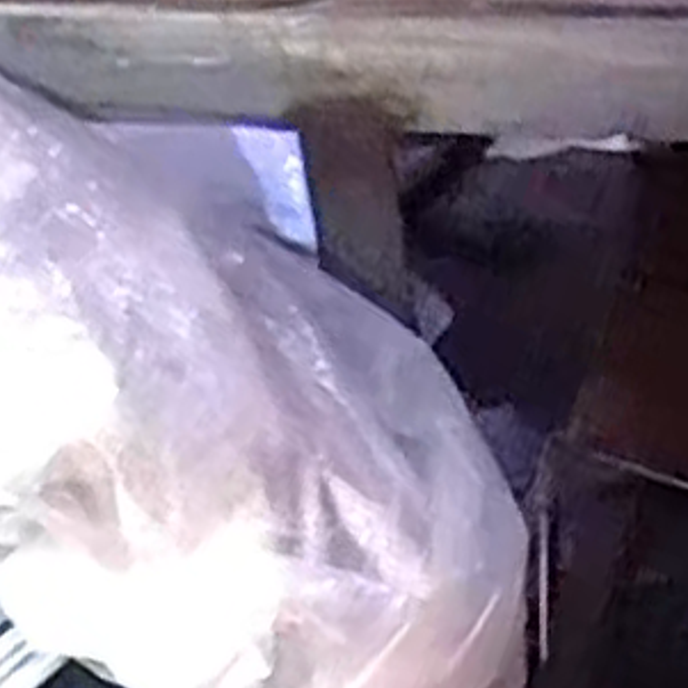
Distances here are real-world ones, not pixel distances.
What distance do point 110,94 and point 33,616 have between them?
0.194m

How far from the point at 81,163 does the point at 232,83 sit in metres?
0.062

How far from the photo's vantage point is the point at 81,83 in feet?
1.820

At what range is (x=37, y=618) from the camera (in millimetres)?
512

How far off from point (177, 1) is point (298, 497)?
184mm

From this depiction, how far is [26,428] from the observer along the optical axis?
19.24 inches

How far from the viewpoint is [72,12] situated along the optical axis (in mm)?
542

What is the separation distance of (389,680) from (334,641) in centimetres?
2.9

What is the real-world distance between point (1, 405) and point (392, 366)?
0.133 metres

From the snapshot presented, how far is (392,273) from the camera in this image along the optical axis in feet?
1.846

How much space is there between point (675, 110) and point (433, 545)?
17.3cm

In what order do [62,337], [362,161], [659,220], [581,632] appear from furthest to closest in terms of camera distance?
[581,632]
[659,220]
[362,161]
[62,337]

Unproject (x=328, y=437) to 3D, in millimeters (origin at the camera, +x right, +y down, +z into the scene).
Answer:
(-5, 33, 507)

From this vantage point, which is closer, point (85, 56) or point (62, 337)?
point (62, 337)

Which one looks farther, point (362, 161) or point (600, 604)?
point (600, 604)

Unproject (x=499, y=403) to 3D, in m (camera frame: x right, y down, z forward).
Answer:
(0.127, 0.049, 1.155)

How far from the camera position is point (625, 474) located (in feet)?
3.685

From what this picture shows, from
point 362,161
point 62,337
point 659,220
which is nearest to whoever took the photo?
point 62,337

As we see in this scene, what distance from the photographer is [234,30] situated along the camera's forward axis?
521mm

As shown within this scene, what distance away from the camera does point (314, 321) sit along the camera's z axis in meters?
0.526

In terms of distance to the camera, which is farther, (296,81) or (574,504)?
(574,504)

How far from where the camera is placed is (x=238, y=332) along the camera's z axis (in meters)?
0.513

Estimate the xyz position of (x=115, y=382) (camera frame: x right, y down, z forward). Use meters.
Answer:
(-0.074, 0.013, 0.484)
